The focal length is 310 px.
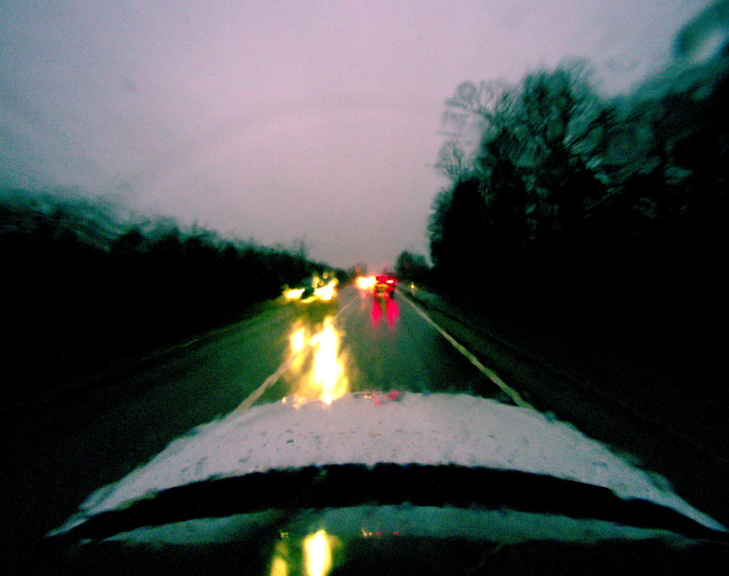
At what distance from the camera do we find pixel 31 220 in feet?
29.4

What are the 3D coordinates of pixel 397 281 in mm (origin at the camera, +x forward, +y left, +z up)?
(21720, -2352, 466)

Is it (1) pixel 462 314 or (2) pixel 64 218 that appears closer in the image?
(1) pixel 462 314

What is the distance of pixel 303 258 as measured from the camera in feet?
125

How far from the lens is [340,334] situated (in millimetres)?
8198

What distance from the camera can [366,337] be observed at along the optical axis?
777 centimetres

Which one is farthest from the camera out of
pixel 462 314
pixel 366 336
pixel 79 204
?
pixel 79 204

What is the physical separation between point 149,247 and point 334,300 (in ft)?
27.3

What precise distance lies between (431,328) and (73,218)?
22910mm

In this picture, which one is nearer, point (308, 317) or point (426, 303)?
point (308, 317)

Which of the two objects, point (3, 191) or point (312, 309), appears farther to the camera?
point (3, 191)

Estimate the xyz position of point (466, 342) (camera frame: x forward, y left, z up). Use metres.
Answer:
(7.05, -2.33, -1.23)

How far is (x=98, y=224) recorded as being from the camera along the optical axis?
22.4 m

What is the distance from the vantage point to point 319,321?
15.8 m

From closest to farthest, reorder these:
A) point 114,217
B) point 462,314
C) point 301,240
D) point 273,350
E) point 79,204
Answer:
point 273,350 < point 462,314 < point 79,204 < point 114,217 < point 301,240

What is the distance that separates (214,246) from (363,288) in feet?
31.7

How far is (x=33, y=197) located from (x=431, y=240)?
29683 mm

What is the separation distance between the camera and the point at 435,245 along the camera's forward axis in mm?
32525

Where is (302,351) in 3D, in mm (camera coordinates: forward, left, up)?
(6462, 1253, -1286)

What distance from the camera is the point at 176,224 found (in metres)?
29.3

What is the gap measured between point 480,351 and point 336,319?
612cm

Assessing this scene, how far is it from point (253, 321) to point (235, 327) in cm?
168

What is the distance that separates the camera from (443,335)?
25.9ft
